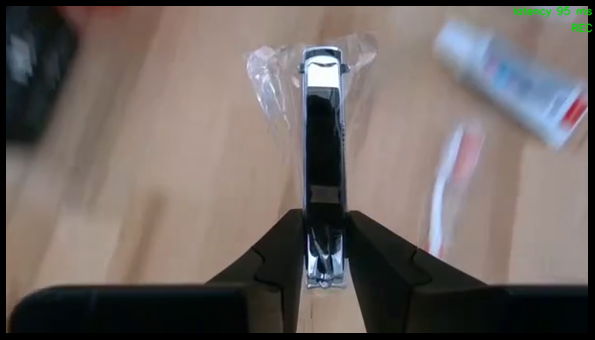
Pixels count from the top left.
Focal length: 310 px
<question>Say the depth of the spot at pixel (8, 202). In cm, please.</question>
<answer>Roughly 19.2 cm.</answer>
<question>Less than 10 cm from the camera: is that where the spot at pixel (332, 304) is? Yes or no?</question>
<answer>no</answer>
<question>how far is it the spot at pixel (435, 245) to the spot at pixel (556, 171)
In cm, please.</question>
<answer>Best guess: 8.9 cm.</answer>
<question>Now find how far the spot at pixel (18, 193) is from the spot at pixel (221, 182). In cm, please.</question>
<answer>About 12.8 cm, straight-line.</answer>
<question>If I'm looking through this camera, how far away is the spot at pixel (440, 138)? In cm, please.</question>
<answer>19.3 cm or so.</answer>
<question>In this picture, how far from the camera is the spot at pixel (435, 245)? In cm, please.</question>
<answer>Estimated at 18.2 cm.</answer>
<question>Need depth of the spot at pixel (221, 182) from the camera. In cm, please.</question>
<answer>About 19.2 cm.</answer>
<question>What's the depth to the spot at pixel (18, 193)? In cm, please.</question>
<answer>The camera is 19.3 cm from the spot at pixel (18, 193).</answer>
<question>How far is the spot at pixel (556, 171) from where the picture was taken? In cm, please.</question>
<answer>Somewhere near 18.8 cm.</answer>
